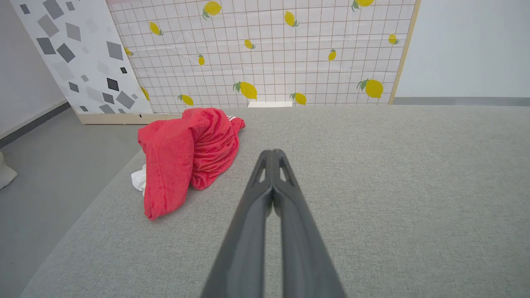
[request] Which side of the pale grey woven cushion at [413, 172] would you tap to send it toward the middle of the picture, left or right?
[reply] right
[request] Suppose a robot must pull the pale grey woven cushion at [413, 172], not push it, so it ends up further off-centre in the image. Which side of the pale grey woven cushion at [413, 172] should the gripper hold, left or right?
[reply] right
